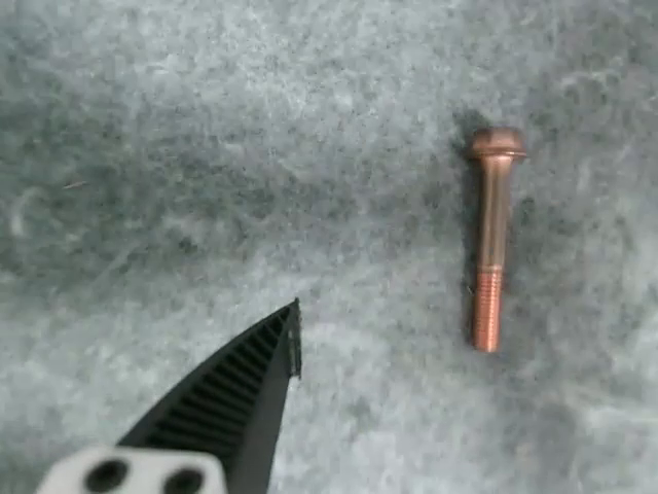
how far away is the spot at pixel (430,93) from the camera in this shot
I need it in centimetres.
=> 16 cm
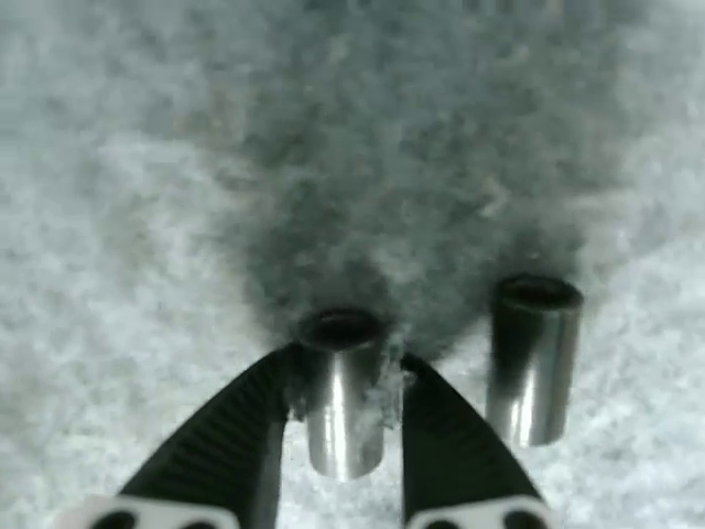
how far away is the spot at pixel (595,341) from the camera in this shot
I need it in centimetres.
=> 9 cm
